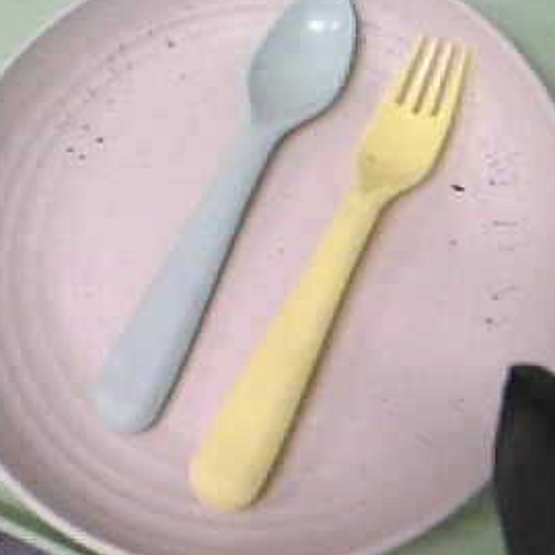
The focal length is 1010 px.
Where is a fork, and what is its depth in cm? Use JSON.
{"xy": [401, 144], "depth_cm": 33.0}
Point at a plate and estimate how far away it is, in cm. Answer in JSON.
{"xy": [95, 140], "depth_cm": 35.8}
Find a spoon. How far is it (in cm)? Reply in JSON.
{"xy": [301, 66], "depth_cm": 34.9}
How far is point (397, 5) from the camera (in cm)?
33.9
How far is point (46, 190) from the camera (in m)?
0.35
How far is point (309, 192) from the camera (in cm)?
33.3
